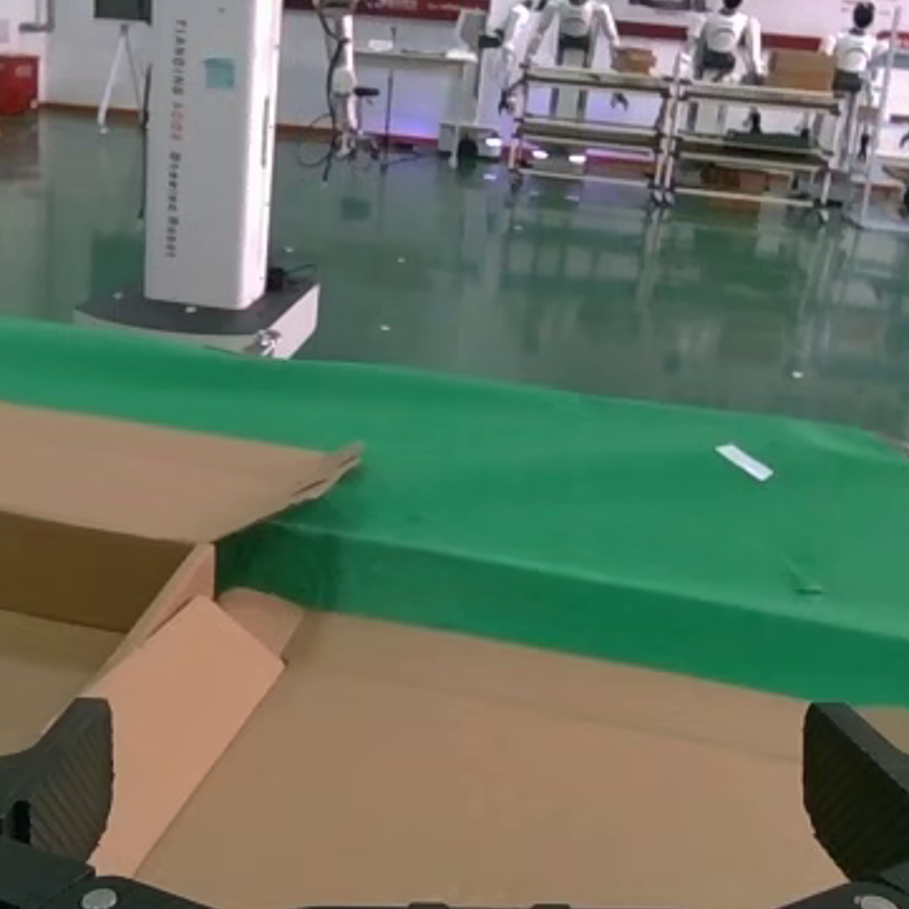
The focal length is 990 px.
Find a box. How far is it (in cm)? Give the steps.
Pixel: (794, 69)
Opposite edges: (770, 67), (835, 73)
Span in pixels = sqrt((835 - 770)^2 + (73 - 67)^2) = 65 px
True span ≈ 36.5 cm
Distance from the camera = focal length * true span / span in pixels = 990 * 36.5 / 65 = 555.9 cm
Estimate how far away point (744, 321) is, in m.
3.75
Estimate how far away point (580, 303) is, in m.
3.80
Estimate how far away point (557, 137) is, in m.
6.09
